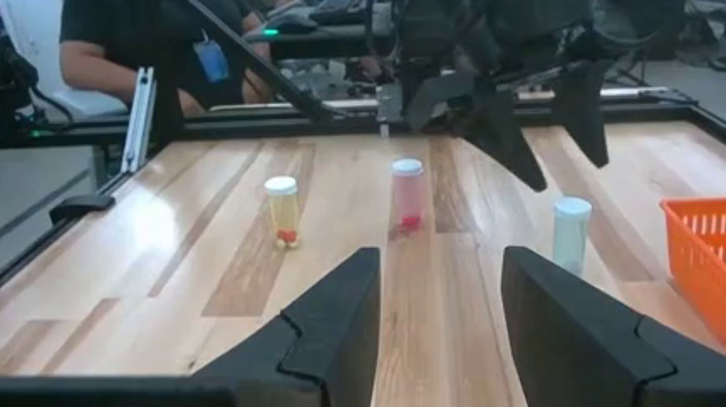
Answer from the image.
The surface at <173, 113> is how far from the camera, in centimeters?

77.1 cm

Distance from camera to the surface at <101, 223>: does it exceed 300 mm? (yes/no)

yes

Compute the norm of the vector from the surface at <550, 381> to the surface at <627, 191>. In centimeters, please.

51.7 cm

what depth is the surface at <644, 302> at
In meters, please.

0.379 m

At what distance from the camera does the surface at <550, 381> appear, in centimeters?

8.1 cm

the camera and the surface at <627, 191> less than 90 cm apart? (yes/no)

yes

